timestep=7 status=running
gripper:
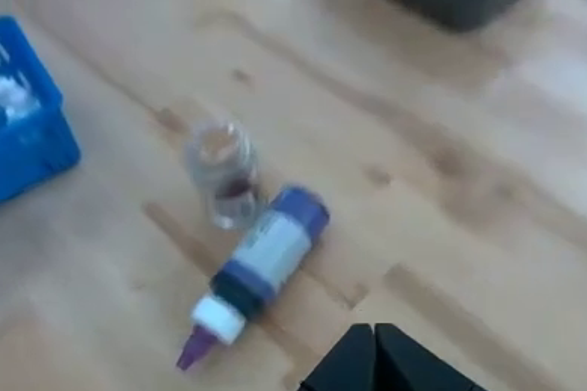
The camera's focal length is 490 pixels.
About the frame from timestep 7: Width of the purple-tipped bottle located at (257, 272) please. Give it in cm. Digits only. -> 3.3
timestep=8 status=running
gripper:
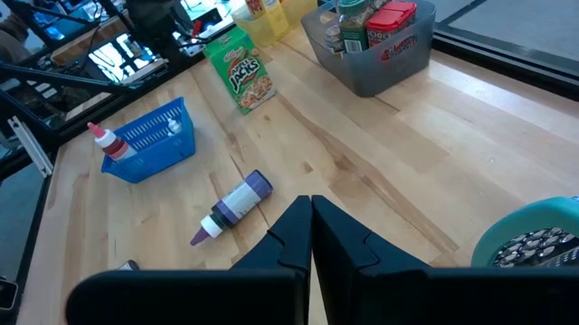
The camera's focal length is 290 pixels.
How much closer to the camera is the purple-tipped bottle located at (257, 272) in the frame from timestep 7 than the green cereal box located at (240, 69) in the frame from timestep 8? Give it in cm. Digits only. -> 20.7
